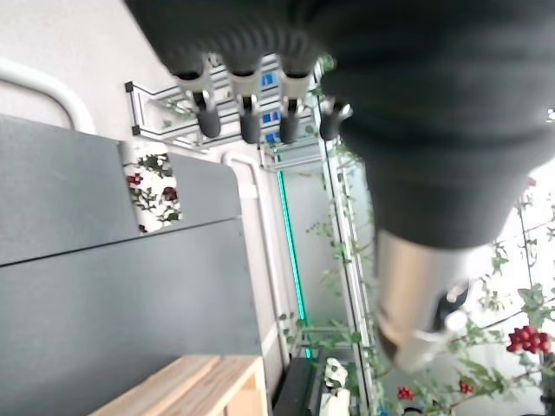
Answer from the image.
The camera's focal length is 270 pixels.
point (519, 116) distance to camera ... 5.2 cm
point (170, 61) distance from lens ... 9.3 cm
point (212, 41) distance to camera ... 7.9 cm
viewer distance to point (167, 15) ... 7.4 cm
